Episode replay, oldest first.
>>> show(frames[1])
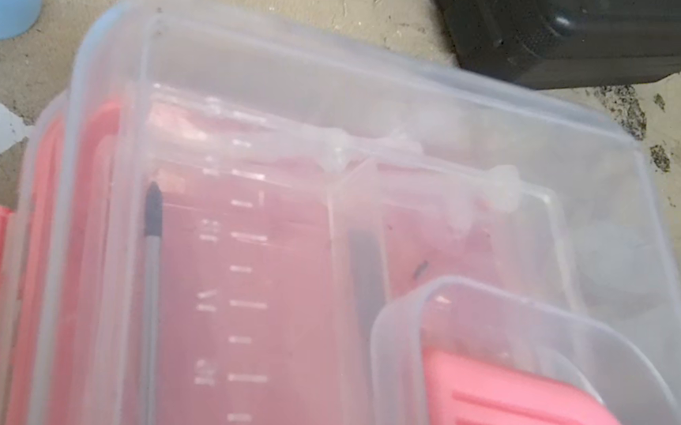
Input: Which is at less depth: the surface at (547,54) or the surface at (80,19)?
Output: The surface at (80,19)
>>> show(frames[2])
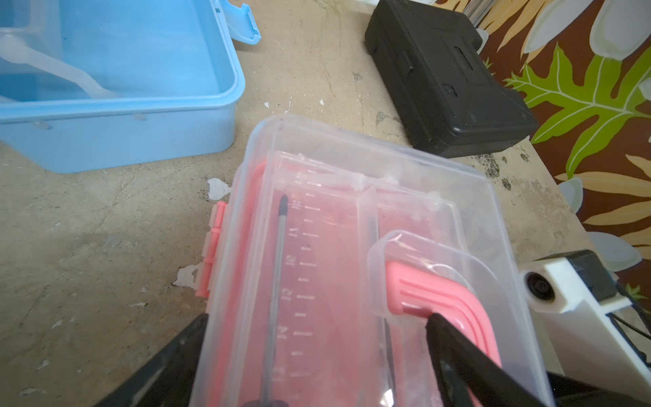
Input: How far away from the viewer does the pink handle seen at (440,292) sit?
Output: 10.7 centimetres
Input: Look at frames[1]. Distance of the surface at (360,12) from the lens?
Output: 30.5 centimetres
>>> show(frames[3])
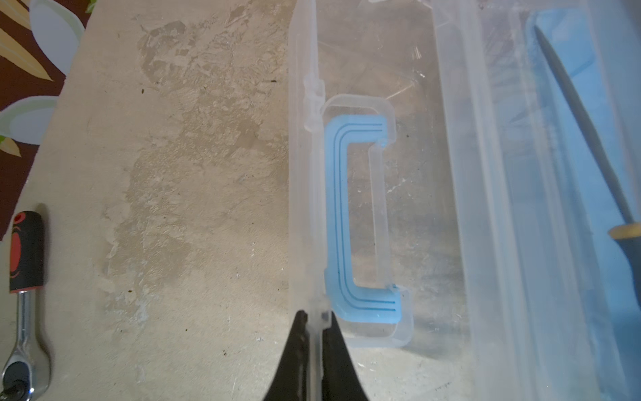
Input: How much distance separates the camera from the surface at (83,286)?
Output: 20.6 centimetres
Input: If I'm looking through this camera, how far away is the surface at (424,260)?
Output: 20.6 centimetres
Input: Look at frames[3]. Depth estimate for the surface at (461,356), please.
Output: 19.2 centimetres
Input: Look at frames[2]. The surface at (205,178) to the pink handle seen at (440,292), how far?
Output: 19.8 centimetres
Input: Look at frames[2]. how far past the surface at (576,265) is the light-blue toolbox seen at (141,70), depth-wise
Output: 7.2 centimetres
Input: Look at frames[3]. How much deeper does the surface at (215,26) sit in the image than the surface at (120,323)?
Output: 5.5 centimetres
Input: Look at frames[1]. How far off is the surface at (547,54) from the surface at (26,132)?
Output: 25.8 centimetres
